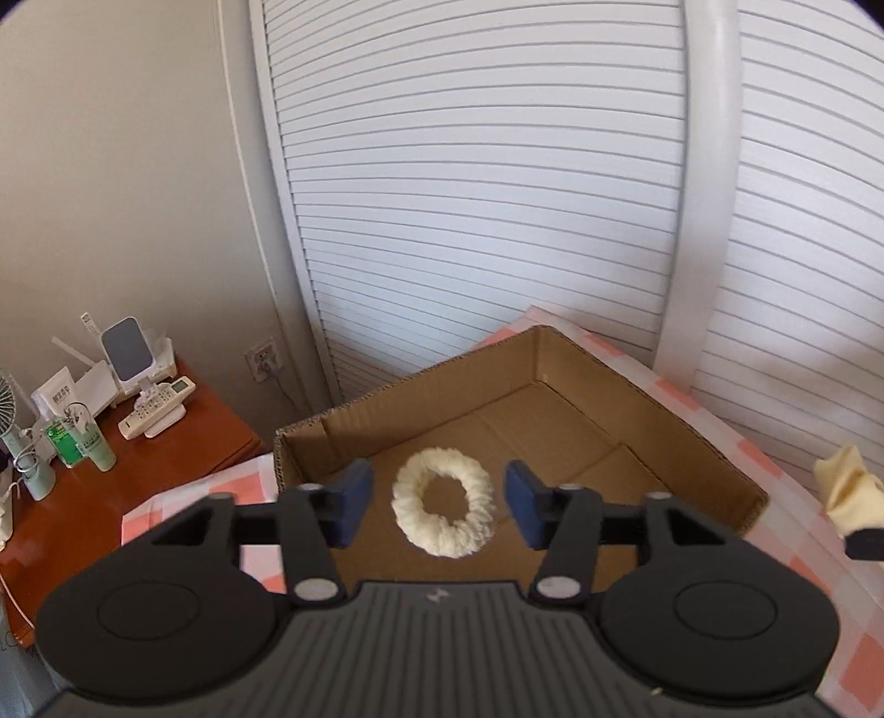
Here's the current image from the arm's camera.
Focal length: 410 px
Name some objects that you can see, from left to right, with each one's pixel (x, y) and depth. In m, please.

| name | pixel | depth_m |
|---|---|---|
| white remote control | [167, 397] | 0.497 |
| wall power outlet | [263, 359] | 0.916 |
| brown cardboard box | [533, 396] | 0.380 |

